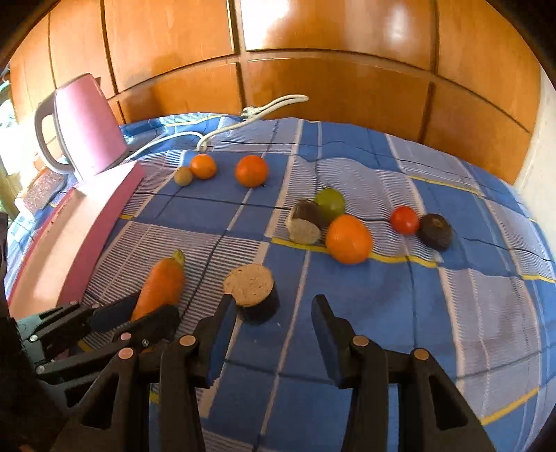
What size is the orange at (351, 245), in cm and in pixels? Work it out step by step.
True size ≈ 4.0 cm
Opposite edges: (332, 221), (364, 260)
Apparent size = √((364 - 332)² + (260 - 221)²) = 50 px
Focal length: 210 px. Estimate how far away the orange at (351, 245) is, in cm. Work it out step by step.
Depth = focal length × true size / apparent size = 210 × 4.0 / 50 = 16.8 cm
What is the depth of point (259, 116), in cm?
23.9
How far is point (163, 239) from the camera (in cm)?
19.7
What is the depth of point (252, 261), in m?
0.176
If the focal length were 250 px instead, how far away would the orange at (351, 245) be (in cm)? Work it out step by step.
Depth = focal length × true size / apparent size = 250 × 4.0 / 50 = 20.0 cm
